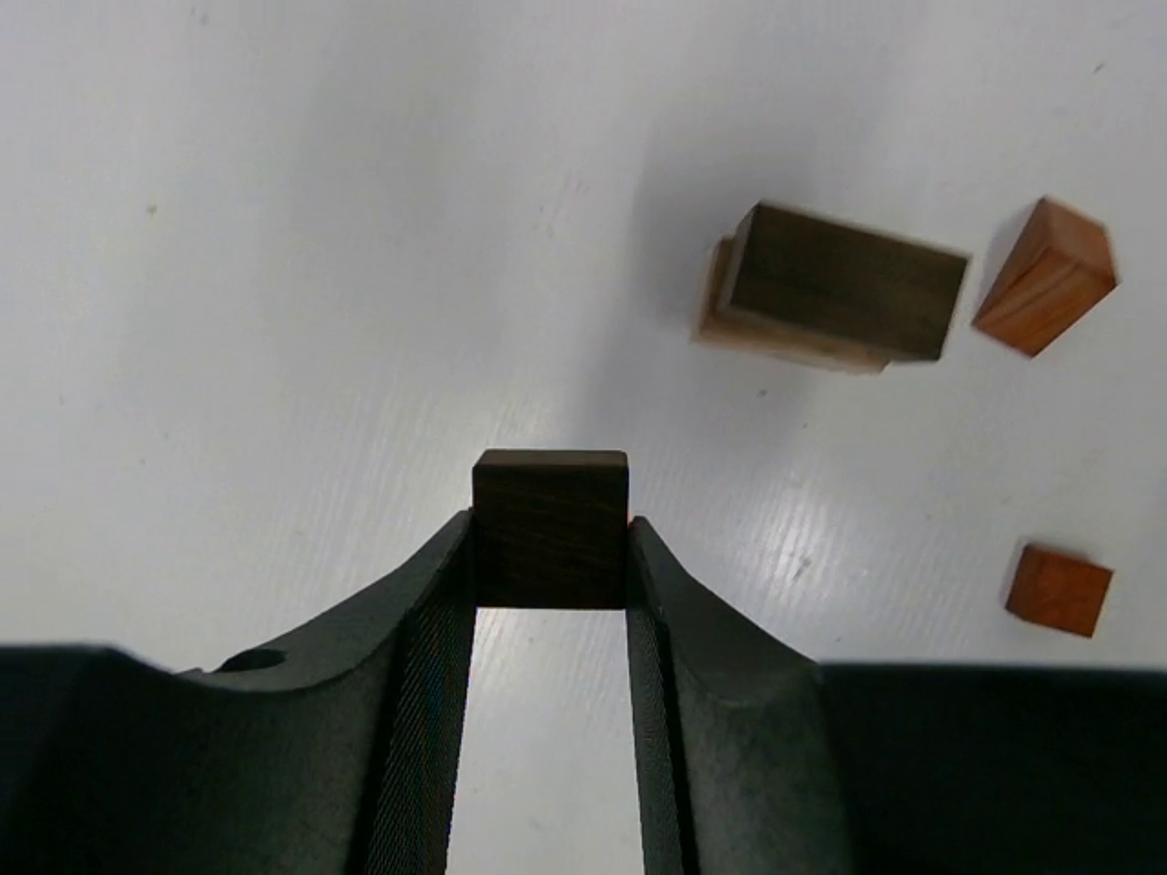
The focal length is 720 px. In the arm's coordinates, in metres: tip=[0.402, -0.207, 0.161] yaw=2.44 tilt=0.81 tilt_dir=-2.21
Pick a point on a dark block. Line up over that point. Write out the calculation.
Dark block: at (549, 529)
Going straight down, the gripper lands at: (552, 526)
Error right in the picture ≈ 0.001 m
Error up in the picture ≈ 0.002 m
Picture right, in the arm's axes = (cos(yaw), sin(yaw)) = (cos(2.44), sin(2.44)) = (-0.764, 0.645)
Picture up, in the arm's axes = (-sin(yaw), cos(yaw)) = (-0.645, -0.764)
Move = error right × picture right + error up × picture up = 0.001 × (-0.764, 0.645) + 0.002 × (-0.645, -0.764) = (-0.002, -0.001) m
Goal = tip + move = (0.402, -0.207) + (-0.002, -0.001) = (0.400, -0.208) m
Distance to move = √((-0.002)² + (-0.001)²) = 0.002 m
Lined up before the move (within 0.02 m)? 0.002 < 0.02, so yes
